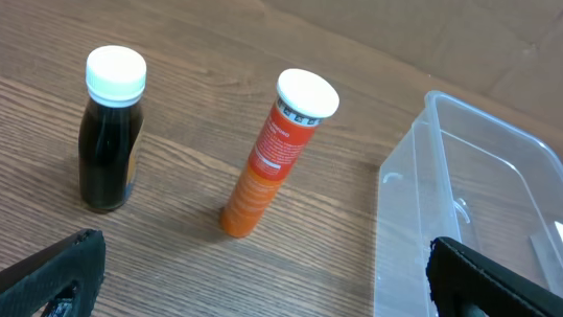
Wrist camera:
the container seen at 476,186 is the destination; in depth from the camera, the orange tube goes farther
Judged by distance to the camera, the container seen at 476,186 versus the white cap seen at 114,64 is farther.
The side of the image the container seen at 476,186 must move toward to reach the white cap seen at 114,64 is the left.
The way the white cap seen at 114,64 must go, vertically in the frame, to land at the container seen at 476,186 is down.
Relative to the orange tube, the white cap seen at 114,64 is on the left in the image.
